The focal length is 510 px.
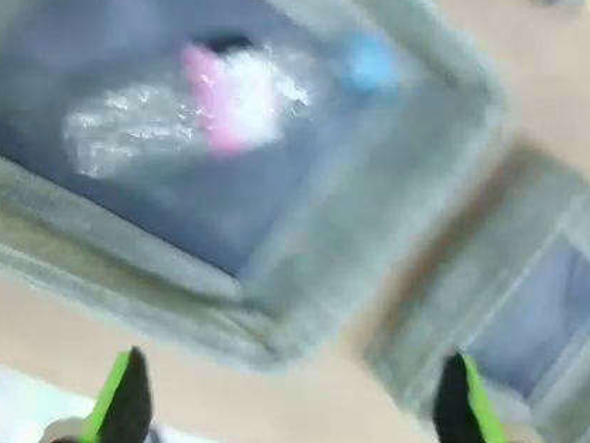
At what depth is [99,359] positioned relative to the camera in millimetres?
357

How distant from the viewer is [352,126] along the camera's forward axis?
355mm

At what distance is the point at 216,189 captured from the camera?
34.4 centimetres

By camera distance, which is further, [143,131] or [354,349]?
[354,349]

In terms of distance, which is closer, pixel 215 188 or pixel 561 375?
pixel 215 188

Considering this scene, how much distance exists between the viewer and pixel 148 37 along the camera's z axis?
294 millimetres

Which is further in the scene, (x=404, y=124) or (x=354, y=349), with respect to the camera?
(x=354, y=349)

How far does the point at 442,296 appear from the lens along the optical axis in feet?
1.29

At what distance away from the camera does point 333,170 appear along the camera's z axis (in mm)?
364

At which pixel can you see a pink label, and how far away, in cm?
[216, 109], 31.9 cm

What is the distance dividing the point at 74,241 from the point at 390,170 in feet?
0.70

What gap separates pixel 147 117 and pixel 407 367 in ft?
0.89

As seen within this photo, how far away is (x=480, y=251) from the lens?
0.39 metres

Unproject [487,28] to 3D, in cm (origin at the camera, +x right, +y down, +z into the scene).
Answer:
(16.3, -16.1, 38.9)

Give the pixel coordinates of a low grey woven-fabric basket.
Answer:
[404, 175]

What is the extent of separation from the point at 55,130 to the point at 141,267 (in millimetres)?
110

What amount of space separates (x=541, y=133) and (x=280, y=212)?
0.27m

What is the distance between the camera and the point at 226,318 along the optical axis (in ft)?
1.13

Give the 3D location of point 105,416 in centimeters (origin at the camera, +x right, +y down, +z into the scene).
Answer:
(-4.4, 4.6, 10.8)
